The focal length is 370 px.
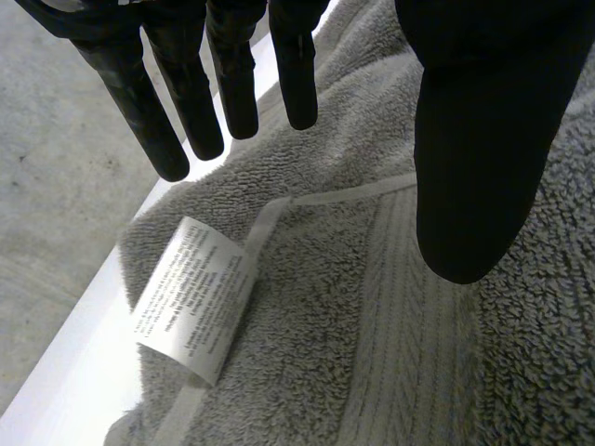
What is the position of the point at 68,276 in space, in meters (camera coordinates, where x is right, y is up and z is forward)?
(-0.326, -0.072, 0.514)

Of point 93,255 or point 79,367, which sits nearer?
point 79,367

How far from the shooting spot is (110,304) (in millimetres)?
404

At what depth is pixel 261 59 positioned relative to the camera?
0.65 metres

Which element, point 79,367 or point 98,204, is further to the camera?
point 98,204

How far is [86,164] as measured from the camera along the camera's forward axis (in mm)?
567

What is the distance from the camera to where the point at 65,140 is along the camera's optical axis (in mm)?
553

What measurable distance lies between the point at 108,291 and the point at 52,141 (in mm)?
265

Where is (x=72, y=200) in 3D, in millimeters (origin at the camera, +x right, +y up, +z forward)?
(-337, 39, 541)

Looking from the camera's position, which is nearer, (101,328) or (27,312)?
(101,328)

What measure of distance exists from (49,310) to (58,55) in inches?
15.64

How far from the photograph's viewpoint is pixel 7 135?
500 mm

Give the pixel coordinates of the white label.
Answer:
(191, 296)

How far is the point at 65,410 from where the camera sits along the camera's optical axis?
0.31 m

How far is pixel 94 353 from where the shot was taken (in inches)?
13.63

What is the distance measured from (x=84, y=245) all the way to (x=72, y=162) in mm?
131

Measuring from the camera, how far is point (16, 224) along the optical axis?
48.4 centimetres

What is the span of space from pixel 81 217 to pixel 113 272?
13.1cm
